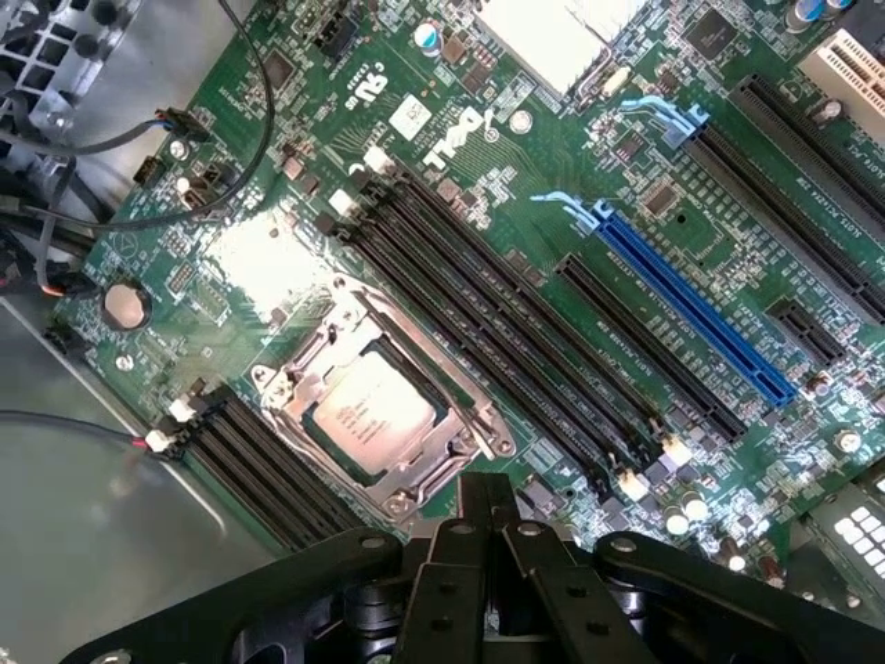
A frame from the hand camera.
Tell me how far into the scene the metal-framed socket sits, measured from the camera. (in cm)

The camera is separated from the metal-framed socket by 22 cm.

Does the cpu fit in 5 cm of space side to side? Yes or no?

Yes.

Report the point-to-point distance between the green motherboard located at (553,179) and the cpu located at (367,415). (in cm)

The real-world distance between the green motherboard and the cpu is approximately 12 cm.

